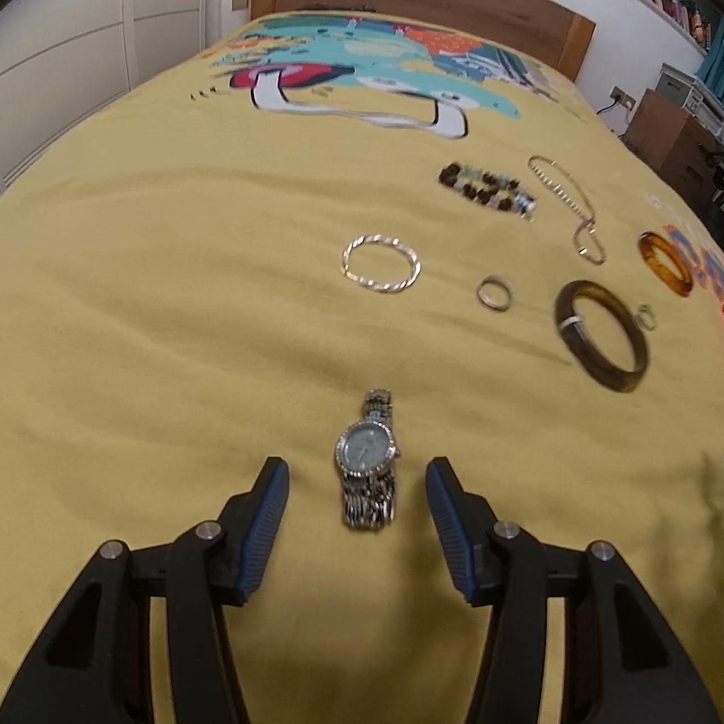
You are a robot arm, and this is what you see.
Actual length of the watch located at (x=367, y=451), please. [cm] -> 4.2 centimeters
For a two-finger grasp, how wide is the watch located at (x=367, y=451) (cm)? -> 2.4 centimeters
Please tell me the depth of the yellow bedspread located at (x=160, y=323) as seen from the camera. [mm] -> 140 millimeters
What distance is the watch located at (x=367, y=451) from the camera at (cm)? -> 12.5 centimeters
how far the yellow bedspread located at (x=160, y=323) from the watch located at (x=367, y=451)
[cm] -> 11.0 centimeters
